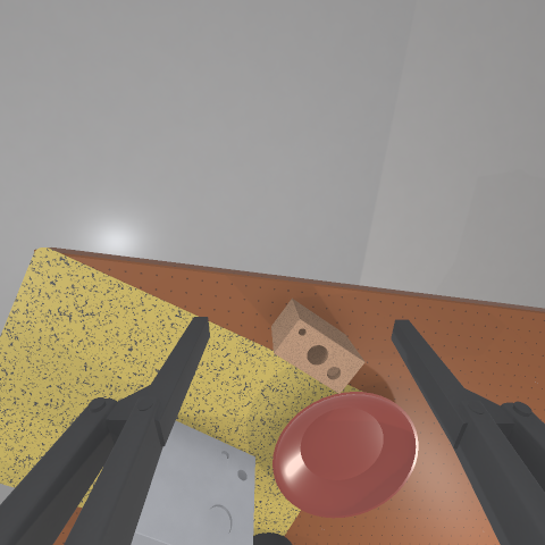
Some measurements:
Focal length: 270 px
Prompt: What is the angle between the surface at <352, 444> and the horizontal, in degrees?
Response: 0

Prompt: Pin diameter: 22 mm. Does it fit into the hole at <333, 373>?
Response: No.

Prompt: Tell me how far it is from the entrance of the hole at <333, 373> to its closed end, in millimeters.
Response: 7

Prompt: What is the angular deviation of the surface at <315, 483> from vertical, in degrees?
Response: 65

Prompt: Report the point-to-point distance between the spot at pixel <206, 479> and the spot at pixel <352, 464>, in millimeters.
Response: 210

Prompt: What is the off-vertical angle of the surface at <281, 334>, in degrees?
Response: 1

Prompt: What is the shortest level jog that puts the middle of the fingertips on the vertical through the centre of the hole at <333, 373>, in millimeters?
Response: 117

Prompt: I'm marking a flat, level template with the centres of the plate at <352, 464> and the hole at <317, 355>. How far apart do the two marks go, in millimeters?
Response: 186

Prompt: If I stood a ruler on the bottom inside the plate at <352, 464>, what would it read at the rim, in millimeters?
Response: 21

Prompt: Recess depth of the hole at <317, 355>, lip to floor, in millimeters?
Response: 36

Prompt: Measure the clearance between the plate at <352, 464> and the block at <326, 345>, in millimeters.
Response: 34

